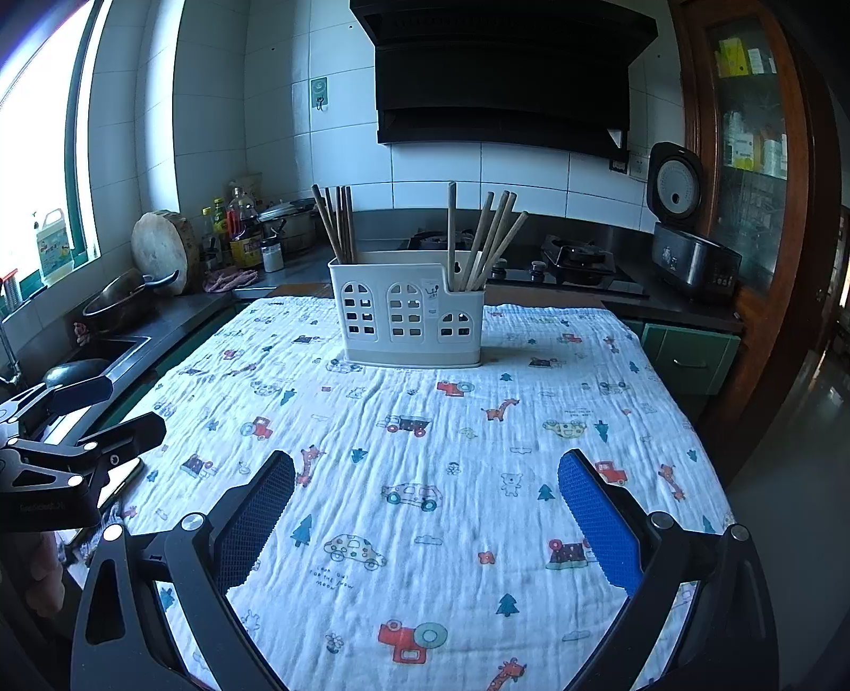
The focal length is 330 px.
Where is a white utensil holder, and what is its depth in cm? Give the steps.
Position in the image: (399, 315)
Opposite edges: (338, 311), (483, 307)
Span in the image = √((483 - 338)² + (311 - 307)²) = 145 px
True span ≈ 18.4 cm
Distance from the camera = focal length × true span / span in the image = 330 × 18.4 / 145 = 41.9 cm
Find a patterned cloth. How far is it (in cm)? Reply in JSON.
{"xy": [426, 555], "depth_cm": 22.0}
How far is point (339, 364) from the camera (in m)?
0.447
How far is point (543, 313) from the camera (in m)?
0.575
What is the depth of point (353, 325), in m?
0.423
